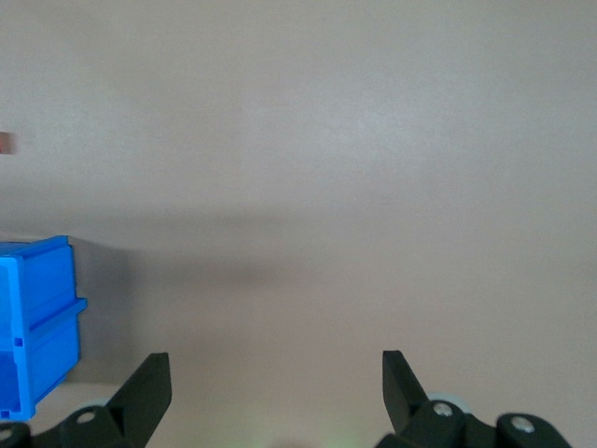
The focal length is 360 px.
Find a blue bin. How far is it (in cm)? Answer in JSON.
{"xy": [40, 305], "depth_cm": 55.2}
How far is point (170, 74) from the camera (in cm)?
58.7
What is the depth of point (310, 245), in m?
0.630
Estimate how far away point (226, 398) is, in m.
0.682
